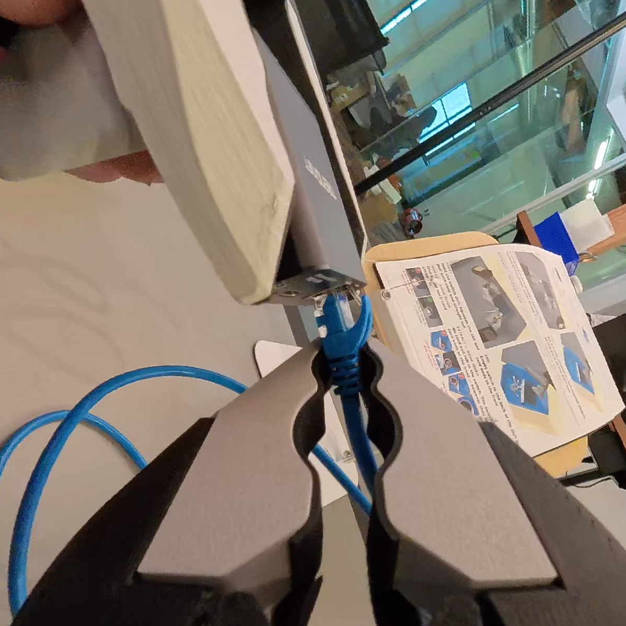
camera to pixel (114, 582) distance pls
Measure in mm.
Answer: 59 millimetres
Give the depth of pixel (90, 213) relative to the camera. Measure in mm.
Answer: 423 millimetres
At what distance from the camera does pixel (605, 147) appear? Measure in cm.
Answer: 414.7 centimetres
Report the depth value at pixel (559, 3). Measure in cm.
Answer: 468.6 centimetres
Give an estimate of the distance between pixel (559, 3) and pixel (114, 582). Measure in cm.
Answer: 613.8 centimetres
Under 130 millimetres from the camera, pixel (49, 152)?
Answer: yes
